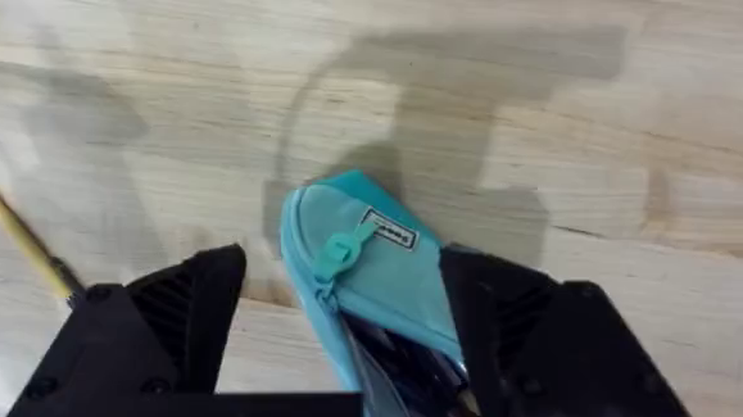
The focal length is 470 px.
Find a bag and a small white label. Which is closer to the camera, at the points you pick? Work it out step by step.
Bag: at (359, 248), depth ≈ 23.9 cm
Small white label: at (393, 231), depth ≈ 27.0 cm
Depths: 23.9 < 27.0
Closer: bag
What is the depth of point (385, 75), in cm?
29.2
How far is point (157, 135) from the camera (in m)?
0.321
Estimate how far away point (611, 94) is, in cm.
27.7
